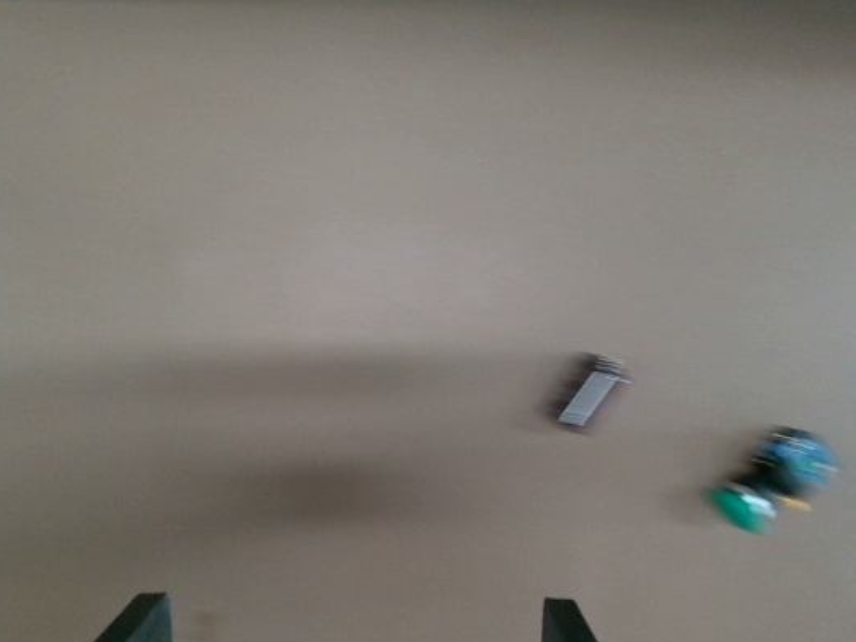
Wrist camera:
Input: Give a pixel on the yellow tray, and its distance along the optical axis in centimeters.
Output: Can't see any yellow tray
Input: lateral offset of the green-capped button at (767,484) from the end effector's fingertips.
Output: Right 27.1 centimetres
